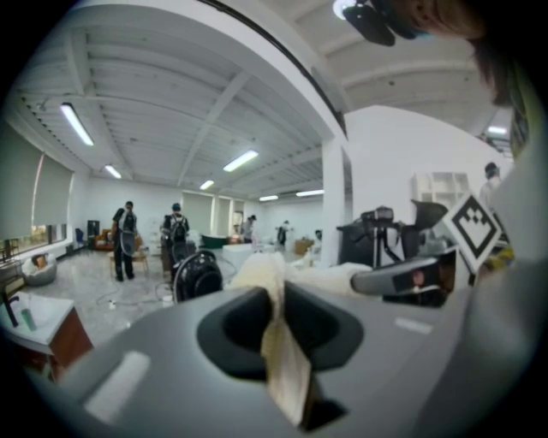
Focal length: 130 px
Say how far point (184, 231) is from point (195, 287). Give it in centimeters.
Roughly 225 cm
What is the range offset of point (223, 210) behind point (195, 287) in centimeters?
Roughly 473 cm
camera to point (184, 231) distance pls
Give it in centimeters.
Roughly 228 cm
